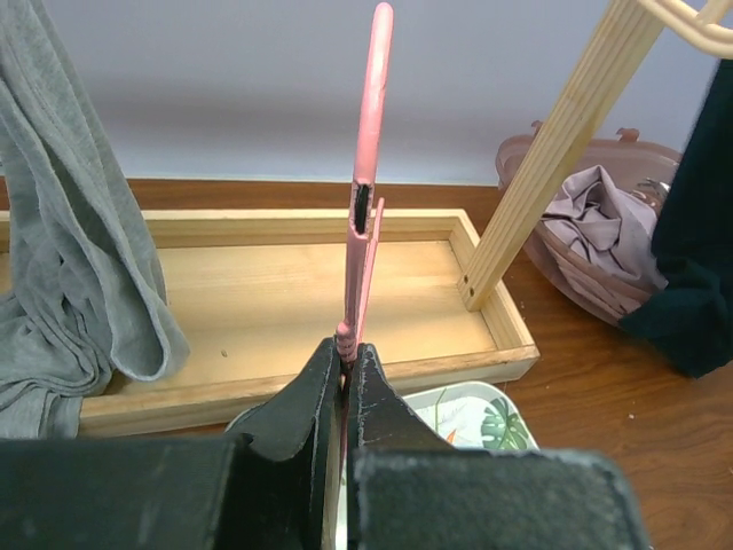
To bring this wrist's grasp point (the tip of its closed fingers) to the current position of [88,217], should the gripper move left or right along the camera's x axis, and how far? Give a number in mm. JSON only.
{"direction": "left", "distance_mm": 151}

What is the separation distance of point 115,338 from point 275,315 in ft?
0.754

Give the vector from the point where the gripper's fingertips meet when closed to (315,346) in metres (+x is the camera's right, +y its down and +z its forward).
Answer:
(-0.055, 0.049, 0.335)

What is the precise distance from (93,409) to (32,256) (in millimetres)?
141

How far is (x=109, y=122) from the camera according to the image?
0.570 metres

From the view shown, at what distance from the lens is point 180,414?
380 millimetres

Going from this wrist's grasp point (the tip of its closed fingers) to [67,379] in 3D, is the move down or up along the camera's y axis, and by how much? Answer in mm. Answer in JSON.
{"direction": "down", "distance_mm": 56}

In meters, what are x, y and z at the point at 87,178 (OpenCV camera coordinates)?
(-0.151, -0.053, 0.233)

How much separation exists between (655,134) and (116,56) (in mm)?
864

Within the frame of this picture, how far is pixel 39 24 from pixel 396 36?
1.508 feet

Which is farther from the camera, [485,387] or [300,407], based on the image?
[485,387]

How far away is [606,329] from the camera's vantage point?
604 millimetres

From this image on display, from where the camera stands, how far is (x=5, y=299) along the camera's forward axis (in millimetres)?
375

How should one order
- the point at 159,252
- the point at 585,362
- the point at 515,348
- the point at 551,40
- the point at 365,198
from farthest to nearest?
the point at 551,40 → the point at 585,362 → the point at 159,252 → the point at 515,348 → the point at 365,198

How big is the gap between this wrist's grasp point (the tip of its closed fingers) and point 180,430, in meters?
0.320

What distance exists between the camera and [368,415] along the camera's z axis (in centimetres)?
8.6

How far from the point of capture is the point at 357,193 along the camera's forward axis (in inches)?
2.95

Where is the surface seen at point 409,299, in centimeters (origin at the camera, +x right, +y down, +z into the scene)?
(4.4, 2.6, 55.6)

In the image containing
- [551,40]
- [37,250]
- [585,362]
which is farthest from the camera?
[551,40]

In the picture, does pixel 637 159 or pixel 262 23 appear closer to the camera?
pixel 262 23

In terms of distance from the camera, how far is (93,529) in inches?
1.17

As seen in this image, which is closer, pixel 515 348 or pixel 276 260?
pixel 515 348

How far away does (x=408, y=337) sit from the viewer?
51.8cm

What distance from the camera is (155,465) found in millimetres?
33

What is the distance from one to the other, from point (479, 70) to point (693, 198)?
0.331m

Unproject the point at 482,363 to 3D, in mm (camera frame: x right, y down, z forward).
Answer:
(112, 88, 461)

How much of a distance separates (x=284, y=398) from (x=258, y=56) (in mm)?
565
